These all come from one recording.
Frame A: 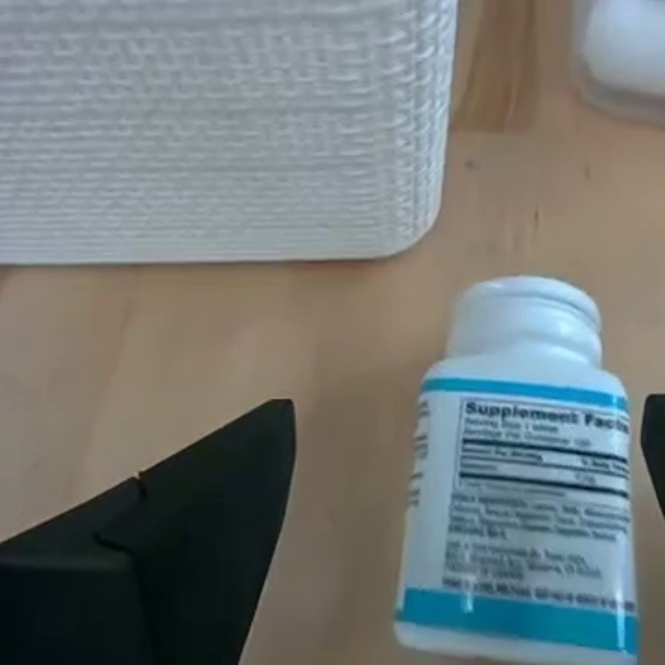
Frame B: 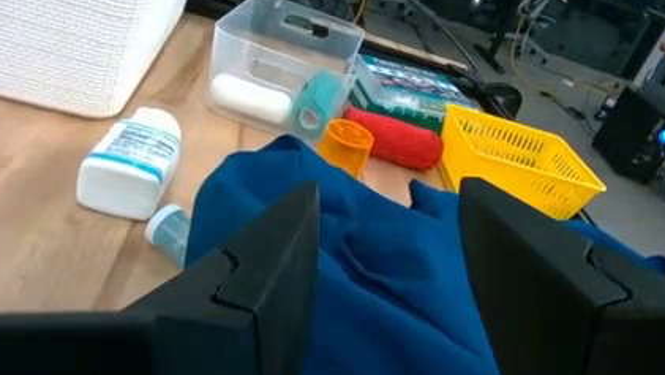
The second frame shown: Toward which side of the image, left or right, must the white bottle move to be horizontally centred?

right

